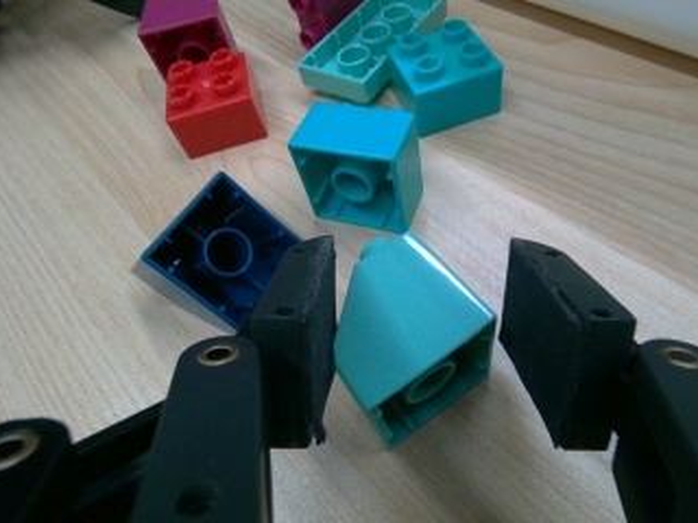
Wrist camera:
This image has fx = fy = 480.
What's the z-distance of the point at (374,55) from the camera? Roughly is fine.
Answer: approx. 7 inches
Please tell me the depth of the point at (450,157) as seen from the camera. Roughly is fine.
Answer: approx. 6 inches
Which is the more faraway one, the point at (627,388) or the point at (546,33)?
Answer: the point at (546,33)
